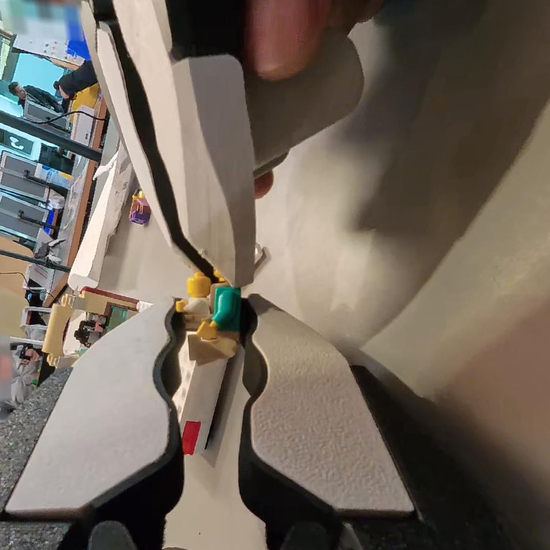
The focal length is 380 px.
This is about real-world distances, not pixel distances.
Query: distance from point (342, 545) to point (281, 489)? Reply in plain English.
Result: The Euclidean distance from point (342, 545) to point (281, 489) measures 1.3 cm.
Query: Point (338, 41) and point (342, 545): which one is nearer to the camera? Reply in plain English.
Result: In the comparison between point (338, 41) and point (342, 545), the closer to the camera is point (342, 545).
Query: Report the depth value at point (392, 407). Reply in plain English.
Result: The depth of point (392, 407) is 8.5 cm.
